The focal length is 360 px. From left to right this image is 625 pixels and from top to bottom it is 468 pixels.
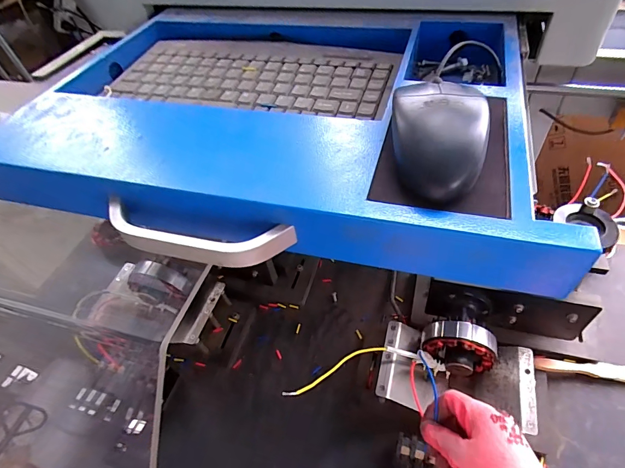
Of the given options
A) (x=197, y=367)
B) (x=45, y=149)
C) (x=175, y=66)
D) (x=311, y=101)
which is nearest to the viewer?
(x=45, y=149)

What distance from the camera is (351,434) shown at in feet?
1.507

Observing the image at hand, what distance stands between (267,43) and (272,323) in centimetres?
39.0

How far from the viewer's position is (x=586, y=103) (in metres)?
0.444

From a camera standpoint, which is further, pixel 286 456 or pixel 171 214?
pixel 286 456

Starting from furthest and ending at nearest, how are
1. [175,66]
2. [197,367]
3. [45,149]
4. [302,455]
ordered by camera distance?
1. [197,367]
2. [302,455]
3. [175,66]
4. [45,149]

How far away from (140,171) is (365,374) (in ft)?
1.266

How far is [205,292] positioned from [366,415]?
0.955ft

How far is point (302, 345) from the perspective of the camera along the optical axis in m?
0.544

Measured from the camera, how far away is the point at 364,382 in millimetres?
491

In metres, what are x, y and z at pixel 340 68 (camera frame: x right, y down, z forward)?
(0.029, -0.164, 0.357)

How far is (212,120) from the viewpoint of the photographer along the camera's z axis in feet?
1.024

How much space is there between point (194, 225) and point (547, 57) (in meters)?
0.397

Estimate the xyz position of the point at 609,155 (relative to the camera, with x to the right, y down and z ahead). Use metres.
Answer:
(0.928, -0.246, 1.060)

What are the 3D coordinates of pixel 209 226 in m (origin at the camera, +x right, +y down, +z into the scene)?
(-0.084, -0.007, 0.304)

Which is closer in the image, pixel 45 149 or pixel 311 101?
pixel 45 149

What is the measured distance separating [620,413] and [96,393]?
67.4 cm

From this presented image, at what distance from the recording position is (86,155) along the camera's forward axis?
10.66 inches

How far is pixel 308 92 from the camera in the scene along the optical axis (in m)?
0.339

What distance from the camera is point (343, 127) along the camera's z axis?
30.8 cm

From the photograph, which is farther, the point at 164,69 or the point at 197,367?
the point at 197,367

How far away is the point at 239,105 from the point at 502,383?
16.94 inches

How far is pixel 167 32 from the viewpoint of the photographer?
444mm
